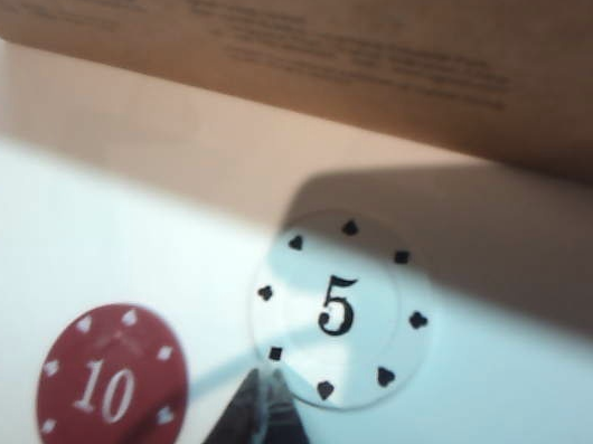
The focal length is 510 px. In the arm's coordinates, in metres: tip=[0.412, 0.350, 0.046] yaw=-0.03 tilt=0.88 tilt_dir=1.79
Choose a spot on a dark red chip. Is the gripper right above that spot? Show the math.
Dark red chip: at (112, 379)
Where the gripper would land: (286, 368)
Gap right in the image ≈ -0.041 m
Gap up in the image ≈ -0.004 m
Image right, in the arm's axes = (cos(yaw), sin(yaw)) = (cos(-0.03), sin(-0.03)) = (1.000, -0.030)
Image up, in the arm's axes = (-sin(yaw), cos(yaw)) = (0.030, 1.000)
Move = gap right × image right + gap up × image up = -0.041 × (1.000, -0.030) + (-0.004) × (0.030, 1.000) = (-0.041, -0.003) m
Target = tip + move = (0.412, 0.350) + (-0.041, -0.003) = (0.371, 0.347) m
Distance to move = √((-0.041)² + (-0.003)²) = 0.041 m
Lined up (within 0.02 m)? 0.041 ≥ 0.02, so no
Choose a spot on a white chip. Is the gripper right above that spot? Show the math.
White chip: at (344, 303)
Where the gripper would land: (286, 368)
Gap right in the image ≈ 0.012 m
Gap up in the image ≈ 0.012 m
Image right, in the arm's axes = (cos(yaw), sin(yaw)) = (cos(-0.03), sin(-0.03)) = (1.000, -0.030)
Image up, in the arm's axes = (-sin(yaw), cos(yaw)) = (0.030, 1.000)
Move = gap right × image right + gap up × image up = 0.012 × (1.000, -0.030) + 0.012 × (0.030, 1.000) = (0.012, 0.012) m
Target = tip + move = (0.412, 0.350) + (0.012, 0.012) = (0.424, 0.362) m
Distance to move = √(0.012² + 0.012²) = 0.017 m
Lined up (within 0.02 m)? 0.017 < 0.02, so yes
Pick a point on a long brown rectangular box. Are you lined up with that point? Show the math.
Long brown rectangular box: at (488, 32)
Where the gripper would land: (286, 368)
Gap right in the image ≈ 0.042 m
Gap up in the image ≈ 0.043 m
Image right, in the arm's axes = (cos(yaw), sin(yaw)) = (cos(-0.03), sin(-0.03)) = (1.000, -0.030)
Image up, in the arm's axes = (-sin(yaw), cos(yaw)) = (0.030, 1.000)
Move = gap right × image right + gap up × image up = 0.042 × (1.000, -0.030) + 0.043 × (0.030, 1.000) = (0.043, 0.042) m
Target = tip + move = (0.412, 0.350) + (0.043, 0.042) = (0.455, 0.392) m
Distance to move = √(0.043² + 0.042²) = 0.060 m
Lined up (within 0.02 m)? 0.060 ≥ 0.02, so no
